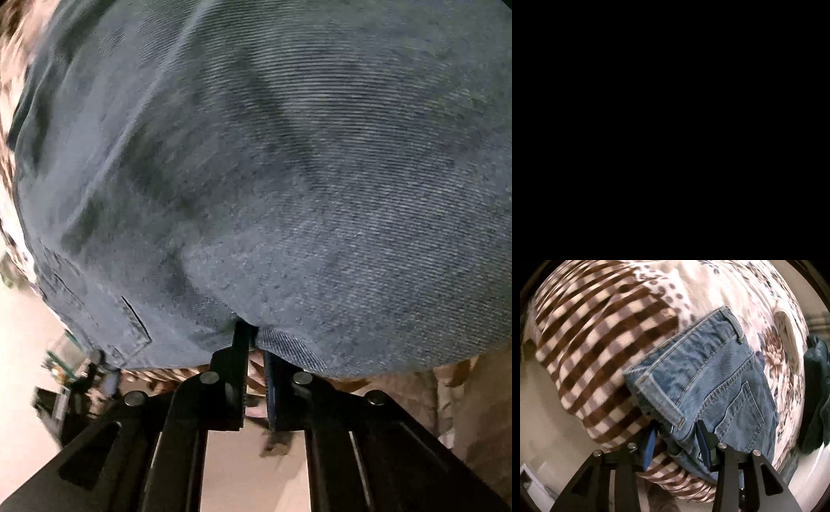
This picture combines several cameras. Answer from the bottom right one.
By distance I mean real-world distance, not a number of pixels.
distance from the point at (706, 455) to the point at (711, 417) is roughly 0.054 m
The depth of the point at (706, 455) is 0.069 m.
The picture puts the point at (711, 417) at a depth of 0.118 m.
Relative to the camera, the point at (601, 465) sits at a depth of 0.051 m.
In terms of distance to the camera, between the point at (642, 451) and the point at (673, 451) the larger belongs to the point at (673, 451).
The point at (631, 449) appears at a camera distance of 0.066 m.
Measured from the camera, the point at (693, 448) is 0.098 m away.
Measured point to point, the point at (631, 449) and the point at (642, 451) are 0.007 m apart.
